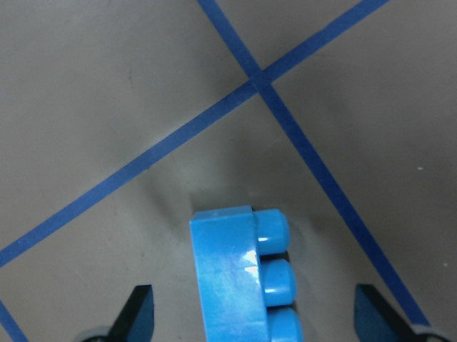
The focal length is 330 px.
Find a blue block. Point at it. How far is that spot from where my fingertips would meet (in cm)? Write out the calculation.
Where the fingertips would meet: pixel (256, 290), depth ≈ 16.0 cm
Blue block: pixel (243, 288), depth ≈ 19.3 cm
Forward = object depth - fingertip depth = 19.3 - 16.0 = 3.3 cm
Right of the fingertips ≈ -0.5 cm
Down from the fingertips ≈ 1.1 cm
Distance = √(forward² + right² + down²) = √(3.3² + (-0.5)² + 1.1²) = 3.5 cm
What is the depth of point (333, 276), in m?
0.220
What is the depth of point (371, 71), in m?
0.212
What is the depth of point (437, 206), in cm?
21.5
